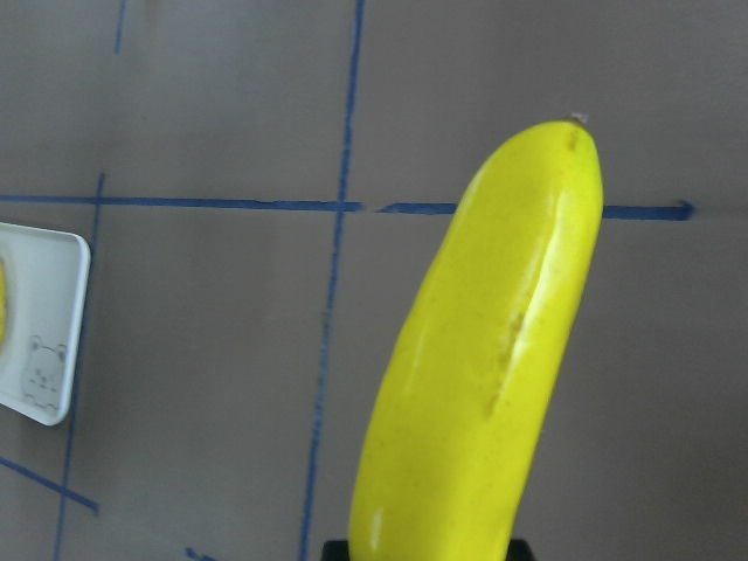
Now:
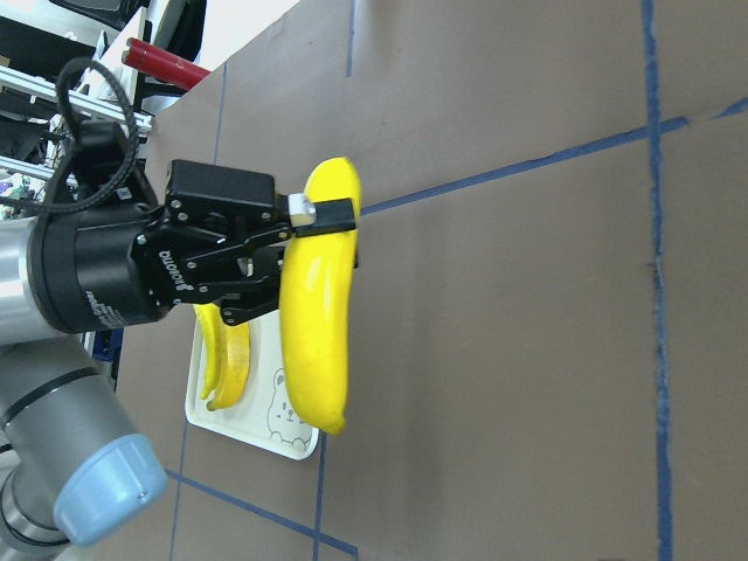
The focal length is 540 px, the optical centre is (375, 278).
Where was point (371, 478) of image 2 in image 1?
[111, 447]
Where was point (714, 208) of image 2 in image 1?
[366, 282]
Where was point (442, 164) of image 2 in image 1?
[191, 178]
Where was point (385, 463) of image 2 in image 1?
[124, 436]
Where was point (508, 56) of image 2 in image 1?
[252, 96]
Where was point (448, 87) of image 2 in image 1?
[202, 104]
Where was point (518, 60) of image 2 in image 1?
[259, 103]
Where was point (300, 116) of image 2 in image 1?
[67, 77]
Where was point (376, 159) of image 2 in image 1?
[136, 153]
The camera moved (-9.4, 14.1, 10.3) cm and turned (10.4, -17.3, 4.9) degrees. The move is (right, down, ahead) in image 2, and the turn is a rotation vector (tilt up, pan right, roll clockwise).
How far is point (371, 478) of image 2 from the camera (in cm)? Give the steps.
In image 1: (111, 447)
Lens distortion: small
With the camera's turn undone = (111, 447) rotated by (-10.4, 17.3, -4.9) degrees = (299, 556)
Parallax in y = 556 − 478 = 78 px
Pixels from centre = 556 − 278 = 278 px
Depth = (focal length × move down − pixels from centre × move ahead) / parallax = (540 × 14.1 − 278 × 10.3) / 78 = (7614 − 2863.4) / 78 = 4750.6 / 78 = 60.9 cm
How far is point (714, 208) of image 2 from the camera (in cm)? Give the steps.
In image 1: (366, 282)
Lens distortion: small
With the camera's turn undone = (366, 282) rotated by (-10.4, 17.3, -4.9) degrees = (540, 378)
Parallax in x = 540 − 714 = -174 px
Pixels from centre = 540 − 375 = 165 px
Depth = (focal length × move right − pixels from centre × move ahead) / parallax = (540 × (-9.4) − 165 × 10.3) / (-174) = (-5076 − 1699.5) / (-174) = -6775.5 / (-174) = 38.9 cm
